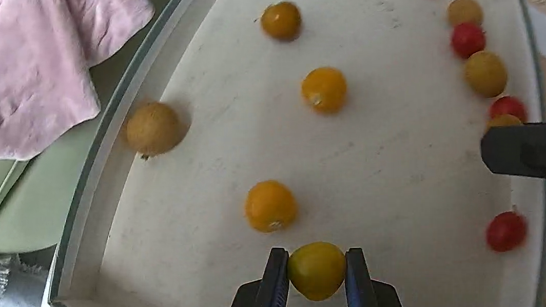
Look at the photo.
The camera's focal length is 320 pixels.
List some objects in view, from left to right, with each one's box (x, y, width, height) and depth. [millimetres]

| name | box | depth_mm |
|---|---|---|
| brown round fruit | [125, 102, 56, 57] | 130 |
| brown round fruit | [261, 2, 40, 39] | 152 |
| red cherry tomato | [451, 22, 35, 37] | 159 |
| brown round fruit | [464, 50, 44, 48] | 151 |
| red cherry tomato | [486, 211, 41, 42] | 131 |
| red cherry tomato | [489, 95, 39, 28] | 150 |

